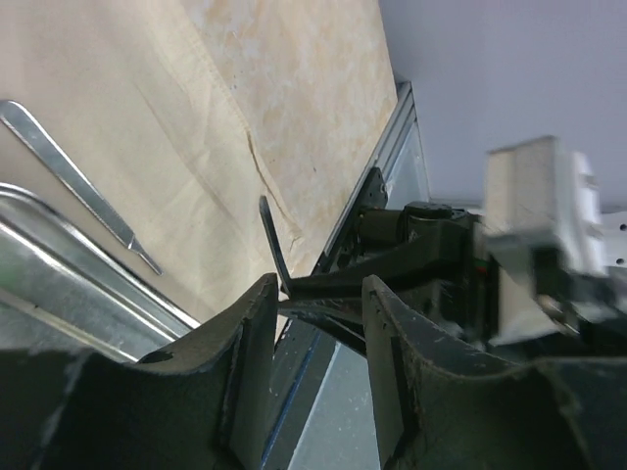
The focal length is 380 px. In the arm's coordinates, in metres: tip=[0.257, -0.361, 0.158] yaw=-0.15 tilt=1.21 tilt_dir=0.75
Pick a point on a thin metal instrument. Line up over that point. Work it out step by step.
Thin metal instrument: at (16, 117)
Spot straight below the gripper: (119, 262)
Gap right in the picture ~ -0.052 m
Gap up in the picture ~ 0.074 m
Picture right, in the arm's axes = (cos(yaw), sin(yaw)) = (cos(-0.15), sin(-0.15)) = (0.989, -0.149)
Picture up, in the arm's axes = (-sin(yaw), cos(yaw)) = (0.149, 0.989)
Move = gap right * picture right + gap up * picture up = -0.052 * (0.989, -0.149) + 0.074 * (0.149, 0.989) = (-0.040, 0.081) m
Target = tip + move = (0.257, -0.361) + (-0.040, 0.081) = (0.217, -0.280) m
Distance to move = sqrt((-0.040)**2 + 0.081**2) = 0.090 m
Already lined up (within 0.02 m)? 0.090 >= 0.02, so no
